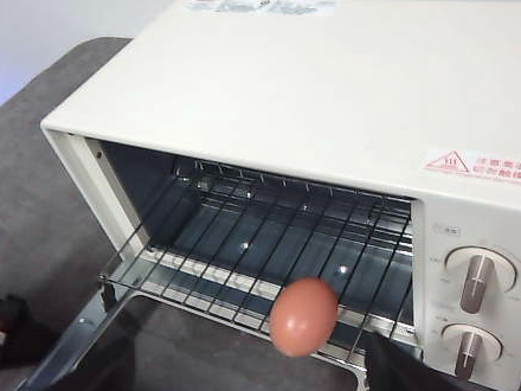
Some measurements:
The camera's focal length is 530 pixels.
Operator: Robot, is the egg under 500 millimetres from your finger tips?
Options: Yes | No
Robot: Yes
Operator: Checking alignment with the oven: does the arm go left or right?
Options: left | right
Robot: right
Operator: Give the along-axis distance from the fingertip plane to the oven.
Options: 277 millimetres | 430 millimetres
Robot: 277 millimetres
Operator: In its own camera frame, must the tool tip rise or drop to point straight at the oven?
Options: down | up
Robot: up
